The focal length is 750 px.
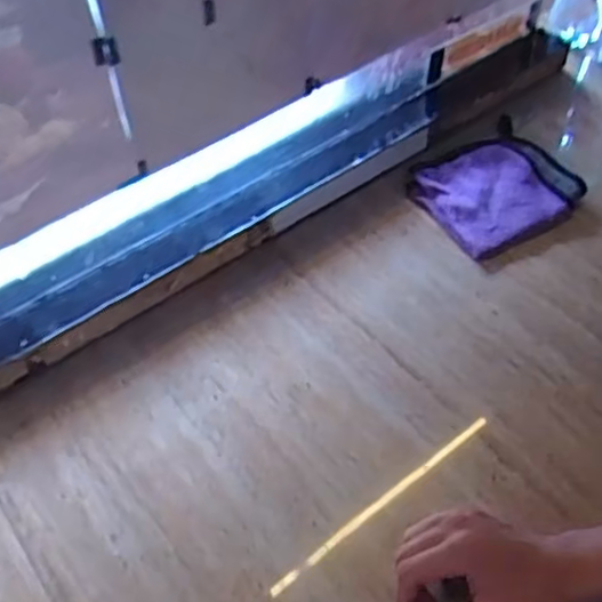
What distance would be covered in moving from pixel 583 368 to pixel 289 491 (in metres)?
0.299

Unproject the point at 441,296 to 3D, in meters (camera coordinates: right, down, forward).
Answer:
(0.142, -0.005, 0.758)

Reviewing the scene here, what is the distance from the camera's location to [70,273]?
732 millimetres

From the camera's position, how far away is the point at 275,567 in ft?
1.978

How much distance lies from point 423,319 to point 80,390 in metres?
0.338

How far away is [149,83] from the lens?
2.132ft

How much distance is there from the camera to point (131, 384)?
0.716m

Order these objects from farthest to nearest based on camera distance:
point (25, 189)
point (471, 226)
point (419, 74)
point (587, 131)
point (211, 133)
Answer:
point (587, 131) → point (419, 74) → point (471, 226) → point (211, 133) → point (25, 189)

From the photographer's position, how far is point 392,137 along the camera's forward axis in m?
0.860

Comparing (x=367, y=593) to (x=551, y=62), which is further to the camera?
(x=551, y=62)

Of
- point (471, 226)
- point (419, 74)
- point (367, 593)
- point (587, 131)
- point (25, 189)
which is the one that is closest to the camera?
point (367, 593)

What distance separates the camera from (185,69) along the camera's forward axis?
66.1 cm

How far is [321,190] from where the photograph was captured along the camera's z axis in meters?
0.827

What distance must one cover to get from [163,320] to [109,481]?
0.196 m

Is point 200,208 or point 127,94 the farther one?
point 200,208

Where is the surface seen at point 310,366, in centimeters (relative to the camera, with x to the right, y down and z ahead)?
(0.9, 6.2, 71.4)

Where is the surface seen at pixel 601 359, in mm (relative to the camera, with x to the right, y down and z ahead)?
(286, 55, 713)

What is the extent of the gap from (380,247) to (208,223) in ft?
0.611

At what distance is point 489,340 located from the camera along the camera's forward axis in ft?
2.394

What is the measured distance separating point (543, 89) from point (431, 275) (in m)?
0.365

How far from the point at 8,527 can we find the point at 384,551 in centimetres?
31.1

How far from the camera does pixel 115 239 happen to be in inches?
29.18

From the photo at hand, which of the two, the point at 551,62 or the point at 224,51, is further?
the point at 551,62
